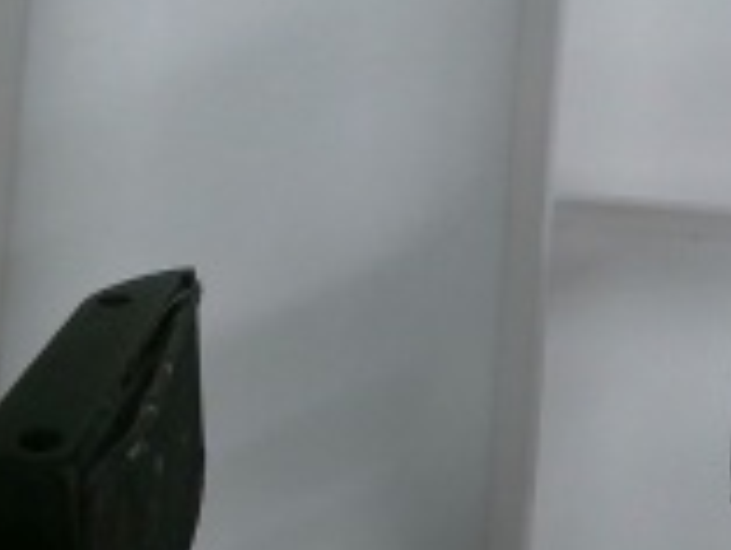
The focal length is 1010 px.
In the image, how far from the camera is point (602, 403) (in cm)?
15.0

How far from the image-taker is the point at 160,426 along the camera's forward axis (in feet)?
0.27

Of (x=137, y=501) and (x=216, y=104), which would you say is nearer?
(x=137, y=501)

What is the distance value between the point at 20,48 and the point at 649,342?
103mm

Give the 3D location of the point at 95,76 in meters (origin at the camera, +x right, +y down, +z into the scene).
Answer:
(-0.040, -0.029, 0.151)

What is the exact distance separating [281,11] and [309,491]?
0.234 feet

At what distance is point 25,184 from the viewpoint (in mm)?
150

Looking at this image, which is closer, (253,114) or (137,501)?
(137,501)

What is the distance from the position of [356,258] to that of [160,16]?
4.6cm

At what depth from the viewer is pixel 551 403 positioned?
0.15m

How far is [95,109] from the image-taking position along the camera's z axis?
151 mm

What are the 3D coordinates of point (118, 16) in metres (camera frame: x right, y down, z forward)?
(-0.036, -0.038, 0.152)

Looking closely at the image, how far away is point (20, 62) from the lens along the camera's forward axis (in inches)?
5.93

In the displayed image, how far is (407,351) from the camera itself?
0.492 feet

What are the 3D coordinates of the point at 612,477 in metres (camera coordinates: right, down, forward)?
(0.037, 0.030, 0.149)

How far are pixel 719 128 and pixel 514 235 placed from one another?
0.118ft

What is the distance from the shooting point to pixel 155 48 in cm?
15.2

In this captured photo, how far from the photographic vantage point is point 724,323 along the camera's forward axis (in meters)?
0.15

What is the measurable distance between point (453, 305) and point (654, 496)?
4.1 centimetres

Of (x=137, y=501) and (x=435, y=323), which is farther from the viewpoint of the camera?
(x=435, y=323)

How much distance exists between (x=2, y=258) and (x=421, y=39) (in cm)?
7.0
